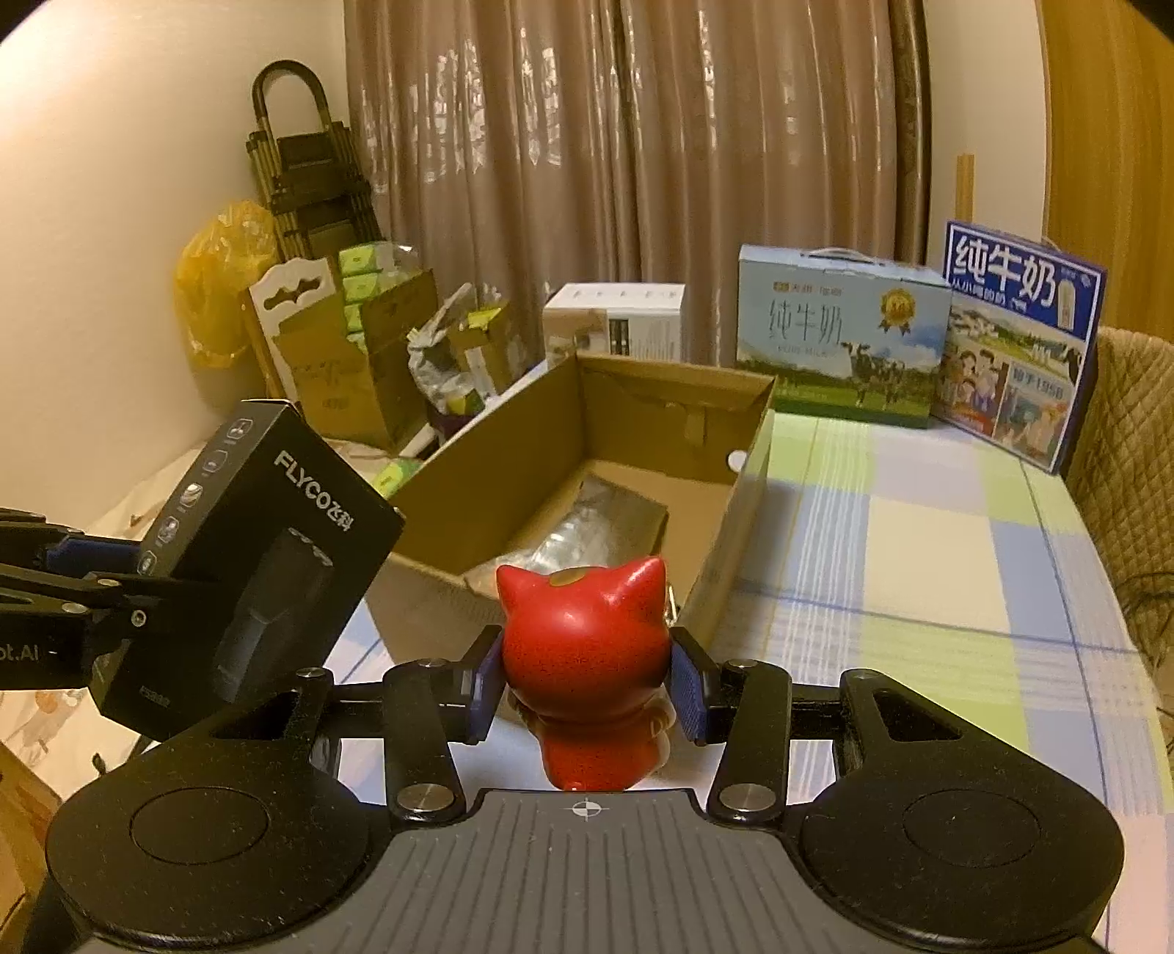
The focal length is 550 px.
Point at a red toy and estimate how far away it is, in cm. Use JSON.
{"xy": [585, 647], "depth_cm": 11.3}
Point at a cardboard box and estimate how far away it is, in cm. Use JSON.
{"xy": [850, 329], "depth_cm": 58.7}
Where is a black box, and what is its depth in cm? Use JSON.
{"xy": [271, 518], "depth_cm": 16.0}
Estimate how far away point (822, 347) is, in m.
0.611
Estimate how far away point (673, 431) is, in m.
0.548
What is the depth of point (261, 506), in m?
0.157
